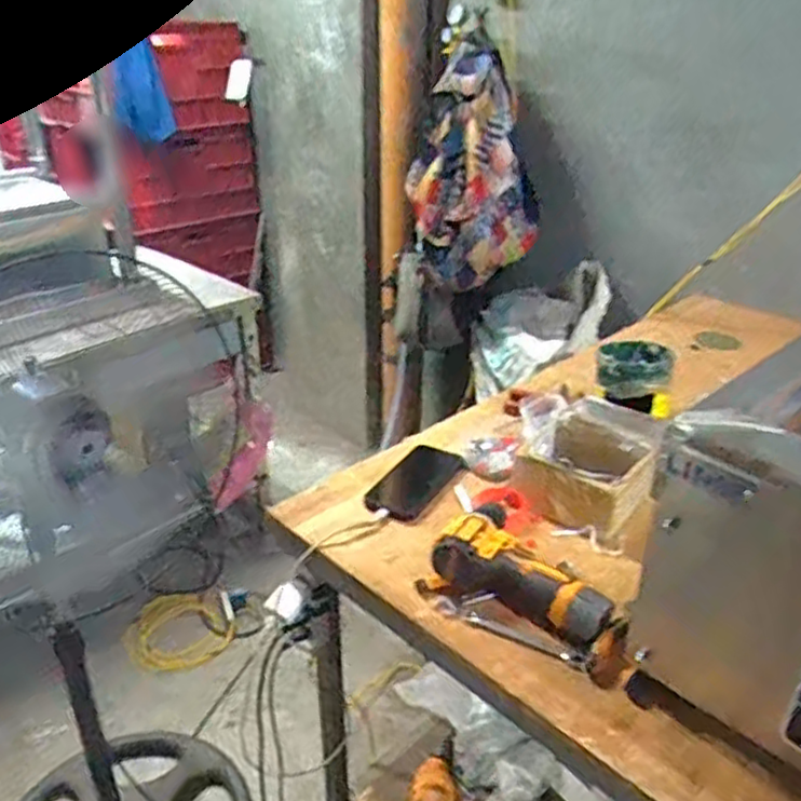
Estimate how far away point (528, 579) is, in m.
0.850
